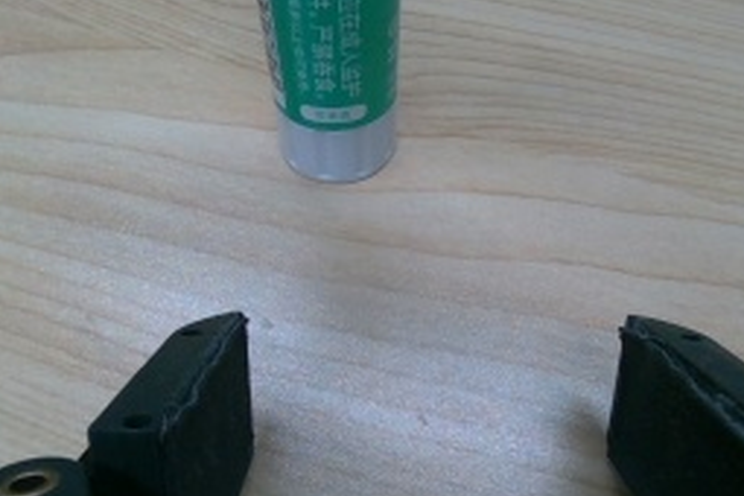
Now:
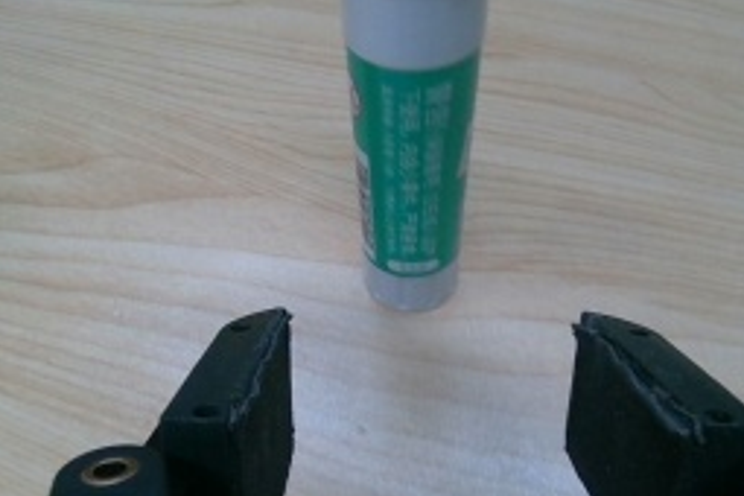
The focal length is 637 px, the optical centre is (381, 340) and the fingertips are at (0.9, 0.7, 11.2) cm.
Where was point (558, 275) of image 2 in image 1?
[520, 143]
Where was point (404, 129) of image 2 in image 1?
out of view
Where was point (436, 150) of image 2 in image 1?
out of view
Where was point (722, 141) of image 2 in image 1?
out of view
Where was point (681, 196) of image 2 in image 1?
[669, 57]
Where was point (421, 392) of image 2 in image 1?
[346, 278]
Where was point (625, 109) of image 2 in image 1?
out of view
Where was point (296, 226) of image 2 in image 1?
[198, 83]
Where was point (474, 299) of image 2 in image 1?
[415, 168]
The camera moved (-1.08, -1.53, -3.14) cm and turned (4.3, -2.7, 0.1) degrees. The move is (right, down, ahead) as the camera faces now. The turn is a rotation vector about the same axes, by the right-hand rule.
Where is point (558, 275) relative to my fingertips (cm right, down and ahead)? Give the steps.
In image 1: (520, 143)
Lens distortion: small
With the camera's turn undone = (520, 143) rotated by (-4.3, 2.7, -0.1) degrees = (548, 192)
Disparity in y = 192 − 275 = -83 px
Pixels from centre = 192 − 340 = -148 px
Depth = (focal length × move down − pixels from centre × move ahead) ÷ disparity = (637 × (-1.53) − (-148) × (-3.14)) ÷ (-83) = (-974.61 − 464.72) ÷ (-83) = -1439.33 ÷ (-83) = 17.3 cm
Right of the camera = (x − centre x) × depth ÷ focal length = (558 − 381) × 17.3 ÷ 637 = 4.8 cm
Down from the camera = (y − centre y) × depth ÷ focal length = (275 − 340) × 17.3 ÷ 637 = -1.8 cm
Offset = (right, down, depth) − fingertips = (4.8, -1.8, 17.3) − (0.9, 0.7, 11.2) = (3.9, -2.5, 6.1) cm
Between the fingers? no
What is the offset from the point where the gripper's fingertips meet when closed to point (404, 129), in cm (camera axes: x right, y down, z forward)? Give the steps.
In image 1: out of view, so can't triangulate
Depth by eye ≈ 11.9 cm
Right of the camera = (x − centre x) × depth ÷ focal length = (404 − 381) × 11.9 ÷ 637 = 0.4 cm
Down from the camera = (y − centre y) × depth ÷ focal length = (129 − 340) × 11.9 ÷ 637 = -3.9 cm
Offset = (right, down, depth) − fingertips = (0.4, -3.9, 11.9) − (0.9, 0.7, 11.2) = (-0.5, -4.6, 0.7) cm
Between the fingers? no
